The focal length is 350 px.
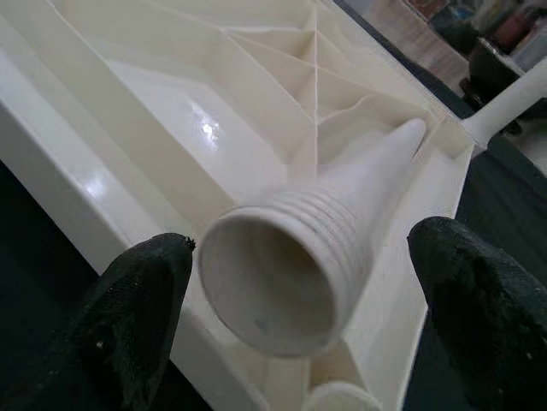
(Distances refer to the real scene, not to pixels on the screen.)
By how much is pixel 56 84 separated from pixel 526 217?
0.576m

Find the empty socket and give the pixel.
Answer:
[343,396]

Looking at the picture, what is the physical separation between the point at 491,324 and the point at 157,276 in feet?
0.226

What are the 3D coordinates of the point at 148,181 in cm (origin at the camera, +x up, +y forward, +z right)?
(0.8, 14.2, -5.1)

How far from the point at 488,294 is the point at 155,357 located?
0.070 meters

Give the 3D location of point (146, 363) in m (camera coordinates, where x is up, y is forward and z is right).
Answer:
(-0.033, 0.072, -0.026)

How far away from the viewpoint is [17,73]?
137mm

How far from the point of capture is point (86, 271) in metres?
0.132

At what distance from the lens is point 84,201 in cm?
11.8

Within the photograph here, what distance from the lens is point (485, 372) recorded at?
0.225 ft

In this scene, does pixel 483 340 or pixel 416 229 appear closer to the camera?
pixel 483 340

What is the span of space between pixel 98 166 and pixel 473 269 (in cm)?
12.7

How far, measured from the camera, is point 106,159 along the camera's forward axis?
136 millimetres

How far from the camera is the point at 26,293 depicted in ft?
0.396

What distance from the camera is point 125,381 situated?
65 millimetres

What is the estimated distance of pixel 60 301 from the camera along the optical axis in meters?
0.124

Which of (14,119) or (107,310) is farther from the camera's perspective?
(14,119)

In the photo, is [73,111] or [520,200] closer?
[73,111]
